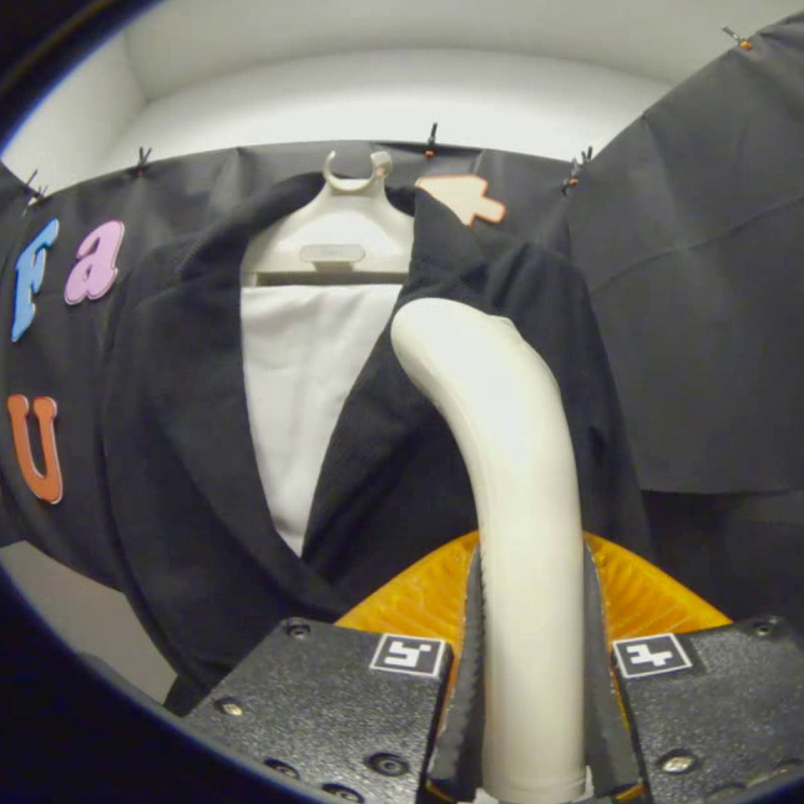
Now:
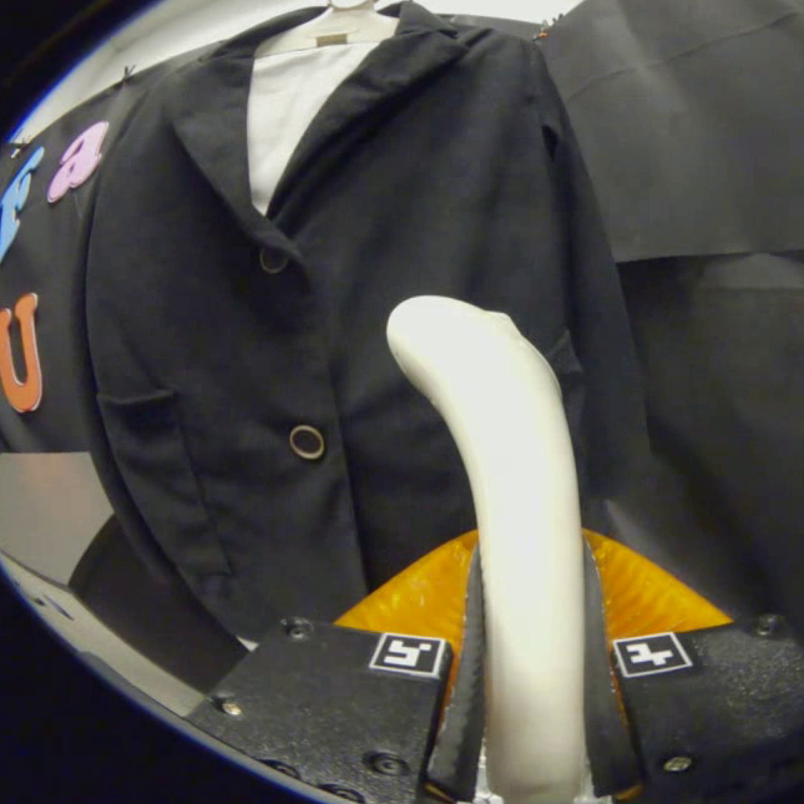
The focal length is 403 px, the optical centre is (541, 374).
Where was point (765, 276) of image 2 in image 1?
[803, 513]
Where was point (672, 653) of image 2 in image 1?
on the gripper
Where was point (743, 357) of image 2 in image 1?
[772, 583]
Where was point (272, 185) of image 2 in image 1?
[293, 528]
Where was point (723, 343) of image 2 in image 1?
[754, 570]
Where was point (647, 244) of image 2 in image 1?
[685, 469]
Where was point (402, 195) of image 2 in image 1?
hidden
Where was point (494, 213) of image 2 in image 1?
hidden
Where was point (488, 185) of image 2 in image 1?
hidden
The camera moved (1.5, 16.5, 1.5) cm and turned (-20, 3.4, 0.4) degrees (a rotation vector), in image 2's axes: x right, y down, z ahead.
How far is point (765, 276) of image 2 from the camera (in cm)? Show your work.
Match in image 1: (803, 513)
Lens distortion: too large to triangulate
Estimated depth: about 38.1 cm
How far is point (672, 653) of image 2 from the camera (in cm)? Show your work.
Match in image 1: it moves with the camera, so can't triangulate
Estimated depth: about 5.6 cm
